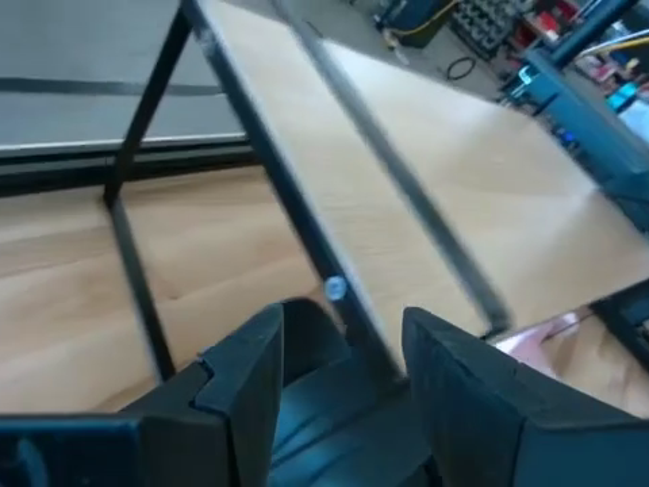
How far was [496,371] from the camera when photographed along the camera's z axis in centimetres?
7.1

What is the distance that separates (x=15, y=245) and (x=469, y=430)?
29.6 cm

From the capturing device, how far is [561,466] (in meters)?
0.051

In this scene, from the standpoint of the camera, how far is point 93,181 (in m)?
0.338

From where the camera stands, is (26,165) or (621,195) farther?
(621,195)

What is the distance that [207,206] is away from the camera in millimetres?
396

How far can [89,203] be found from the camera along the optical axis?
322 millimetres

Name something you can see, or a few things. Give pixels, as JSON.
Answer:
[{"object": "black rail", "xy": [335, 291]}]

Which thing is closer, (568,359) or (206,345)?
(206,345)

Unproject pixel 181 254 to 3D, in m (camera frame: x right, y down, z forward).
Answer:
(-0.115, 0.009, 0.348)

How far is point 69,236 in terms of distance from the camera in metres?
0.294

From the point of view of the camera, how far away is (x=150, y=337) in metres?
0.285

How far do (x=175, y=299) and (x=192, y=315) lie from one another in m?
0.018

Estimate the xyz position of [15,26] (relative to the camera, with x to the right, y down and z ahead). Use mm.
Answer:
(-1167, -819, 1593)

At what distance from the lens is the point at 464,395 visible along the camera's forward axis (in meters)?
0.074

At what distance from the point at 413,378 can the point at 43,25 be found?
2158 millimetres

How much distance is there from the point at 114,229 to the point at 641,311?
67.3 centimetres

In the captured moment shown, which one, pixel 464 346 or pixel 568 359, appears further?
pixel 568 359
